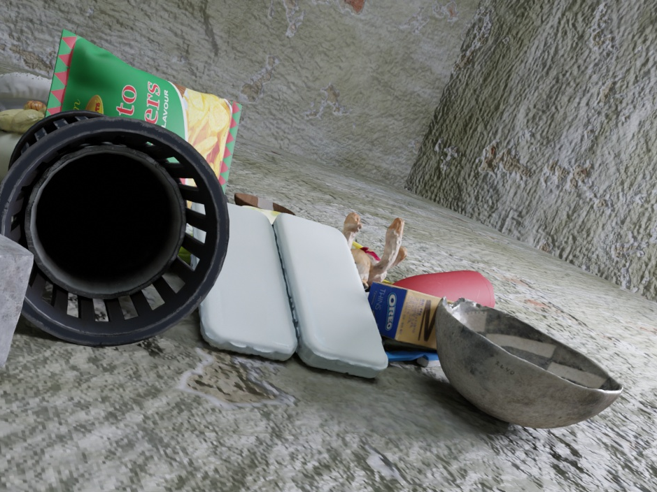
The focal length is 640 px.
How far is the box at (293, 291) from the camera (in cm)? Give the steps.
Opposite edges: (199, 319), (387, 356)
Real span ~ 18.9 cm
Span in the image = sqrt((387 - 199)**2 + (356 - 319)**2) = 192 px
Depth = focal length * real span / span in the image = 640 * 18.9 / 192 = 63.0 cm
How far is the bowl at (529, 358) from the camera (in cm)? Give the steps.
Opposite edges: (436, 308), (611, 404)
Real span ~ 19.2 cm
Span in the image = sqrt((611 - 436)**2 + (404 - 308)**2) = 200 px
Depth = focal length * real span / span in the image = 640 * 19.2 / 200 = 61.4 cm
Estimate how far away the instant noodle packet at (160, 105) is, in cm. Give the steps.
Opposite edges: (53, 70), (234, 146)
Real span ~ 23.2 cm
Span in the image = sqrt((234 - 53)**2 + (146 - 70)**2) = 196 px
Depth = focal length * real span / span in the image = 640 * 23.2 / 196 = 75.8 cm
